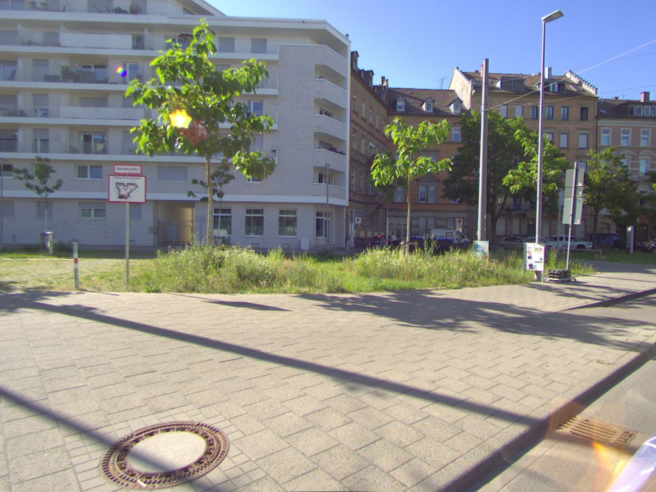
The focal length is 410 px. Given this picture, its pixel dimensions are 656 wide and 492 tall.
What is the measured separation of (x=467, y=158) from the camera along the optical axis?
32.4 m

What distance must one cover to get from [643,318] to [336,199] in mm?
28795

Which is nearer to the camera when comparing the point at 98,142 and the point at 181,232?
the point at 98,142

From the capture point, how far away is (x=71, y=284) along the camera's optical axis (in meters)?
8.96

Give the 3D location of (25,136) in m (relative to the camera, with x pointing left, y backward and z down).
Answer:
(24.82, -33.48, -8.67)

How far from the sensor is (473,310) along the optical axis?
771cm

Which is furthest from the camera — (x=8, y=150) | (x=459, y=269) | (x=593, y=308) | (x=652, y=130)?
(x=652, y=130)

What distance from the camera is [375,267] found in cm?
1268

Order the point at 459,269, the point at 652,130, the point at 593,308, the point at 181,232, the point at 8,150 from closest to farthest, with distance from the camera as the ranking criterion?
the point at 593,308
the point at 459,269
the point at 8,150
the point at 181,232
the point at 652,130

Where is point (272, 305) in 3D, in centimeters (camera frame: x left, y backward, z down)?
(102, -742, 103)

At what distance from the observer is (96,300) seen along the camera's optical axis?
732 centimetres

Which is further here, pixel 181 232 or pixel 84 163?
pixel 181 232

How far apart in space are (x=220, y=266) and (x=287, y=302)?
3962 millimetres

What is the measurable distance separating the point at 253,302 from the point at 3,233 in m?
37.0

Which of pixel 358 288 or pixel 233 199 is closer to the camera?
pixel 358 288

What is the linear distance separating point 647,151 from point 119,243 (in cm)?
6064

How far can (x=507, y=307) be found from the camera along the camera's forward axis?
320 inches

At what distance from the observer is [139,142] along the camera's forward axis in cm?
1092

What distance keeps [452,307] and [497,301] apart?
1656 millimetres

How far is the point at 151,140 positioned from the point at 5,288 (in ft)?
14.5

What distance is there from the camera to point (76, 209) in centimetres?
3423

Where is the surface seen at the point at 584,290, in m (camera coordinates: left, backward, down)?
(-7.13, -11.25, 1.19)

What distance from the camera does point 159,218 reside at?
117 feet
